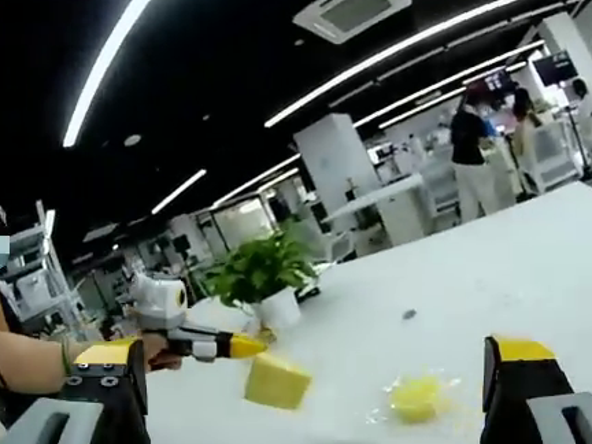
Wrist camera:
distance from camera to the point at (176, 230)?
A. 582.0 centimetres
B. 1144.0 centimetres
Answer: A.
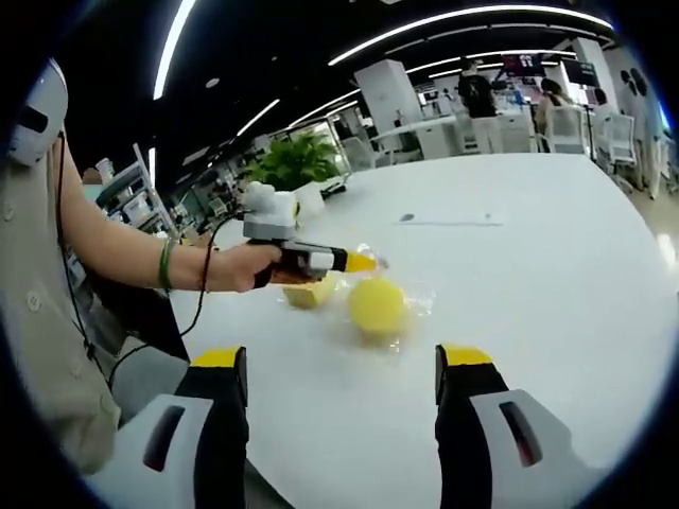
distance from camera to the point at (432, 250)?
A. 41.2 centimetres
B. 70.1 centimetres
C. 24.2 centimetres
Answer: A.
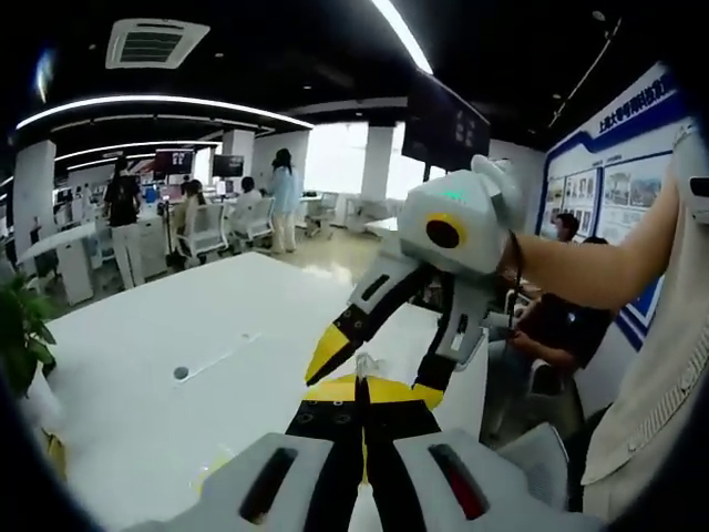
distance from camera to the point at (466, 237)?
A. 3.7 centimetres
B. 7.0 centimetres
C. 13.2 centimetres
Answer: C.
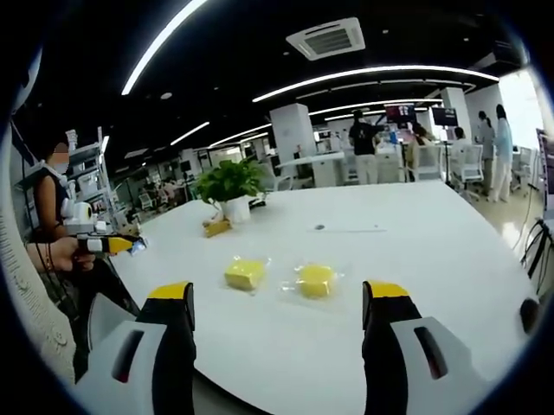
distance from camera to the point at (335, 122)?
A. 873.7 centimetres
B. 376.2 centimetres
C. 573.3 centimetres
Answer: C.
